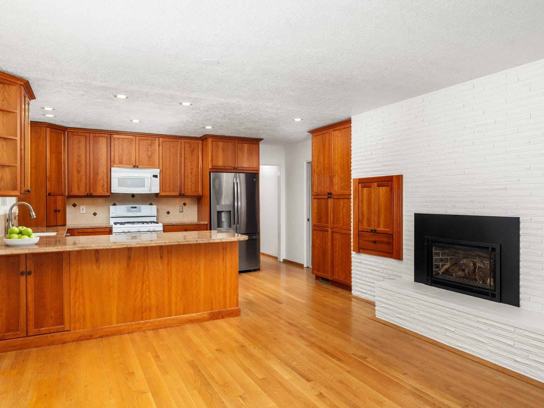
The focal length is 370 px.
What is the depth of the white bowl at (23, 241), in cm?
322.3
